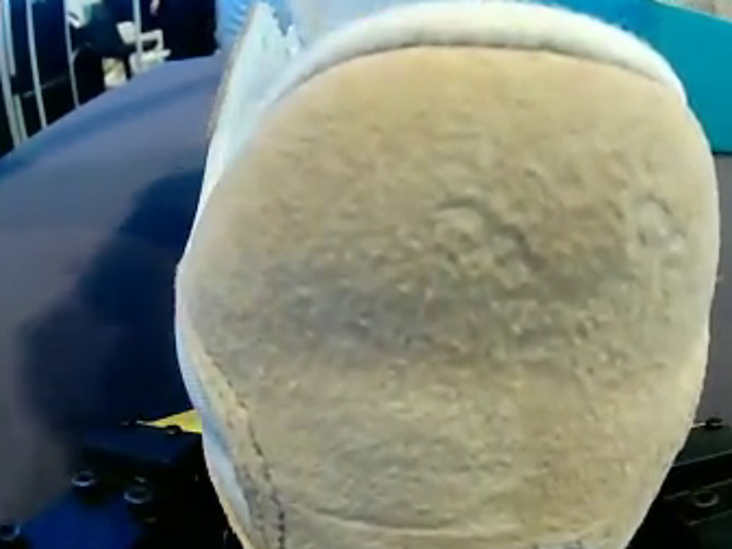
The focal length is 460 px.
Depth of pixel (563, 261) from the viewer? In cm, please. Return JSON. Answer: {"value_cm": 4.6}
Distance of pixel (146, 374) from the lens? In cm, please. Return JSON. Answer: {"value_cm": 15.5}
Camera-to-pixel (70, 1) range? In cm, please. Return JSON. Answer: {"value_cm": 245.9}
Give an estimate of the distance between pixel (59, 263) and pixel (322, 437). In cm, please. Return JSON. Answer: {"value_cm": 23.4}
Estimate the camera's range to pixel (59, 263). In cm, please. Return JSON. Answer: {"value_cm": 21.4}
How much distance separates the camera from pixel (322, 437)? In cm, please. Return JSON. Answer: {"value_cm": 5.2}
